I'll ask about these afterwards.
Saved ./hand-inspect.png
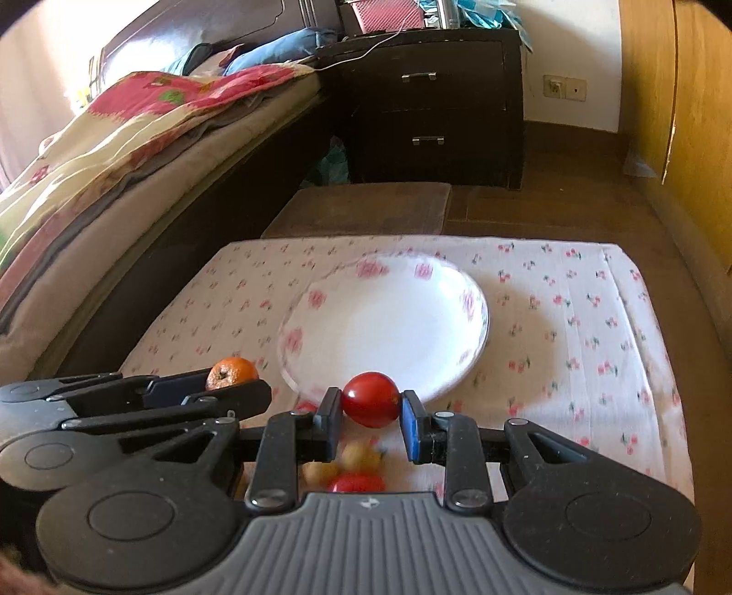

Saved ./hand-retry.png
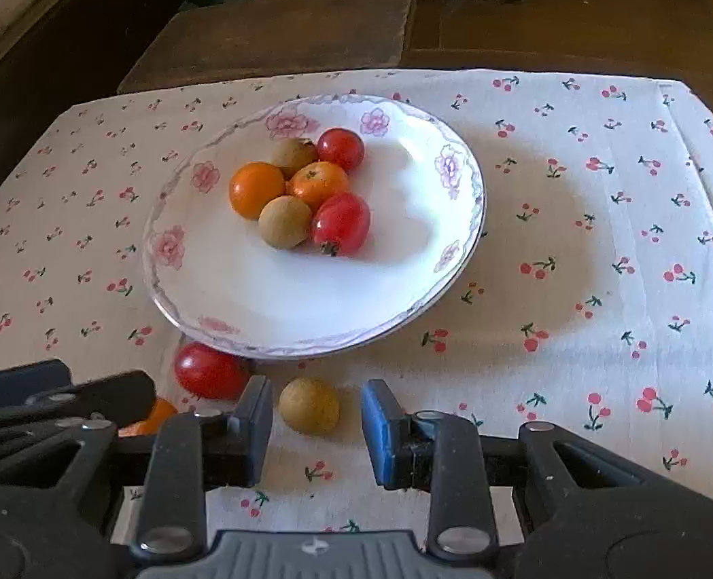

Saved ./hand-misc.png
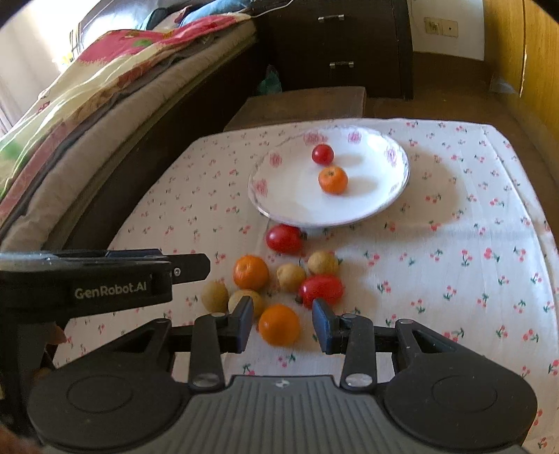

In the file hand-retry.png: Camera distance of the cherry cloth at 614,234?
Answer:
0.253 m
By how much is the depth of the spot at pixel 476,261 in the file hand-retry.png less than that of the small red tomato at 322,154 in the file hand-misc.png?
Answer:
0.047 m
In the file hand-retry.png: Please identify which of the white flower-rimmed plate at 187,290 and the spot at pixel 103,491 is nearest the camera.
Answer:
the spot at pixel 103,491
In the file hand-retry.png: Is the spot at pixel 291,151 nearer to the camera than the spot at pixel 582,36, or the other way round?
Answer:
the spot at pixel 291,151
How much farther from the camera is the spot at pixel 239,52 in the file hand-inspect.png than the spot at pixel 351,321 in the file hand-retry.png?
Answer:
0.661 m
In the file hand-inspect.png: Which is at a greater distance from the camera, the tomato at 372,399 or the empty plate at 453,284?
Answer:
the empty plate
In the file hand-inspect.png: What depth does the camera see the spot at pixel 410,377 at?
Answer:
0.273 m
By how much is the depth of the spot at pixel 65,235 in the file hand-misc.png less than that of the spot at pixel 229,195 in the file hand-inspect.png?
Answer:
0.250 m
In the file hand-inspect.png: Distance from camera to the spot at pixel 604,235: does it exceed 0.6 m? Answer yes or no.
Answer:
yes
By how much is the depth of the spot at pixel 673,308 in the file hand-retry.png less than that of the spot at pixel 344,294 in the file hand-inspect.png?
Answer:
0.125 m
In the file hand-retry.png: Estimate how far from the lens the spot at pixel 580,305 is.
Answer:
0.235 m
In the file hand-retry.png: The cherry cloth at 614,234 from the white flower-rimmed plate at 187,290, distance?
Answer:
0.232 m
